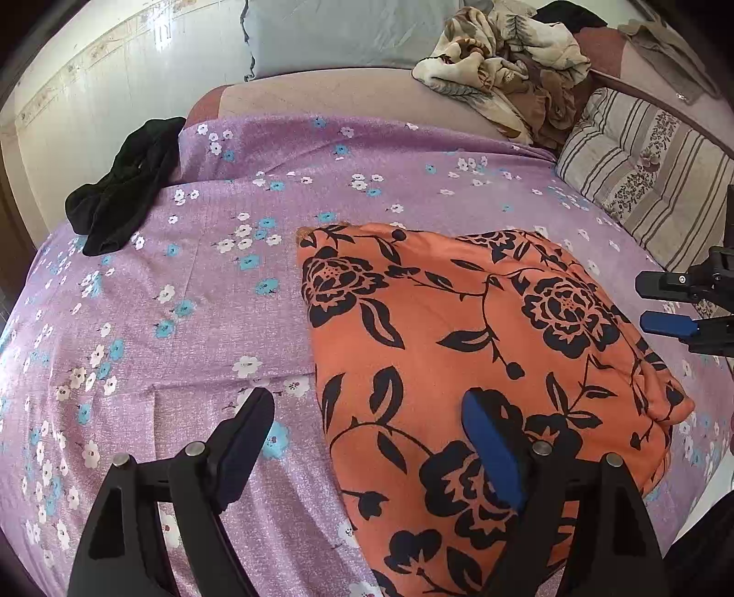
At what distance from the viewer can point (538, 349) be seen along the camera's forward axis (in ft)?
0.476

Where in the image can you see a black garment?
[123, 183]

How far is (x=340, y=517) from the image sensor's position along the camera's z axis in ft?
0.397

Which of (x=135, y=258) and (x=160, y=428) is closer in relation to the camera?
(x=160, y=428)

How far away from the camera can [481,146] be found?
0.458 metres

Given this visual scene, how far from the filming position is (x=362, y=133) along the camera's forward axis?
427mm

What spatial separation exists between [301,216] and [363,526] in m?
0.325

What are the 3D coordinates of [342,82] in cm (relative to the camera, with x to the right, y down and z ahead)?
(-4.3, -45.1, 40.8)

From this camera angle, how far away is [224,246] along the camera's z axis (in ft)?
0.954

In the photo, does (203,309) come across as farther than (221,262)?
No

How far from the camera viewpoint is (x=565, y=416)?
11.1 cm

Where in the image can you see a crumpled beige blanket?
(499, 64)

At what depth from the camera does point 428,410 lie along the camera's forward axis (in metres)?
0.119

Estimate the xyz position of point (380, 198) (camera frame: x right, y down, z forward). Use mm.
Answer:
(21, -157, 358)

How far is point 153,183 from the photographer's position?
36.1cm

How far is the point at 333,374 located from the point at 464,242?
0.160 m

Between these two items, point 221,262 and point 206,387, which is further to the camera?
point 221,262

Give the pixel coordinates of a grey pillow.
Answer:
(340, 32)

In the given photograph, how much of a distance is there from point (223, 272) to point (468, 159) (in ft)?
1.533

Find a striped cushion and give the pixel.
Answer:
[642, 170]

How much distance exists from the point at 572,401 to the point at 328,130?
20.01 inches

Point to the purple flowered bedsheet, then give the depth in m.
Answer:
[206, 284], 0.249 m
